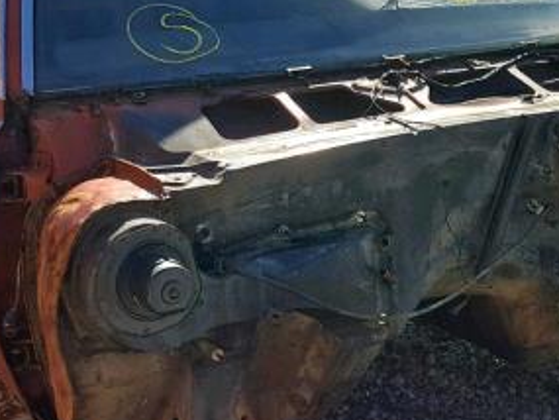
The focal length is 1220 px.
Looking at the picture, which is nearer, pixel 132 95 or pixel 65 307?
pixel 65 307

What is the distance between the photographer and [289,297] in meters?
2.63

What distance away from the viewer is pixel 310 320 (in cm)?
270

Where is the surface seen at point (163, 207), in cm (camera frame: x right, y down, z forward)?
(-24, -1, 250)

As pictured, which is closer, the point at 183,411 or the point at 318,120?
the point at 183,411

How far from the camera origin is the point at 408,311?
281cm

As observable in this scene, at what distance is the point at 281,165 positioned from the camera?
8.61 ft

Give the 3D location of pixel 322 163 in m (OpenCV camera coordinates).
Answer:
(0.09, -0.10, 2.67)

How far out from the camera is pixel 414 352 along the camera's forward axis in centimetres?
417

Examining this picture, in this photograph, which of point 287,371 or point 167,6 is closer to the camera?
point 287,371

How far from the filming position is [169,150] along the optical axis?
2.84m

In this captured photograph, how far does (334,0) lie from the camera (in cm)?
362

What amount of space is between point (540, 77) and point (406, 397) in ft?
3.66

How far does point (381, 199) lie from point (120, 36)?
919 mm

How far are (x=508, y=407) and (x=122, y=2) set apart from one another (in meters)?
1.72

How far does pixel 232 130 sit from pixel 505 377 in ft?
4.96

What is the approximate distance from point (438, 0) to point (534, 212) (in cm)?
103

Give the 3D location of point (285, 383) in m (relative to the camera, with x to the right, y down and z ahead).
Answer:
(0.01, 0.39, 2.80)

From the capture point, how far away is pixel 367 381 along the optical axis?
398 cm

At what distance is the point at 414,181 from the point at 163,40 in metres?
0.87

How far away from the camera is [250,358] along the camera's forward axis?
2696 mm
